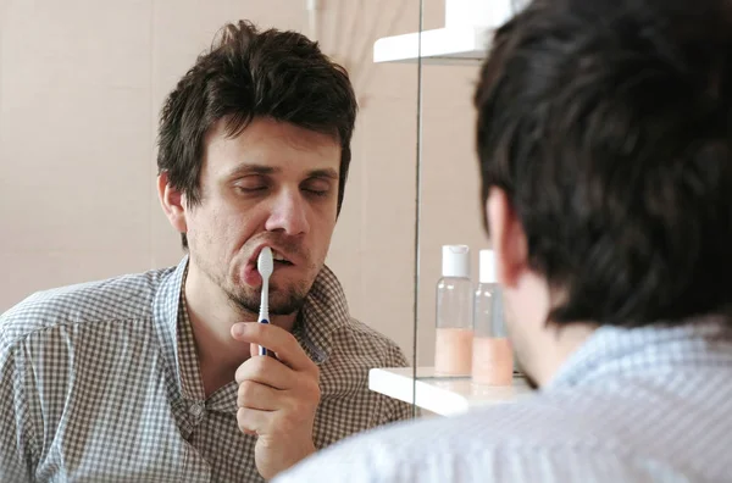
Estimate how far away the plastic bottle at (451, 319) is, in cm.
86.3
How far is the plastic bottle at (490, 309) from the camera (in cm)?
85.0
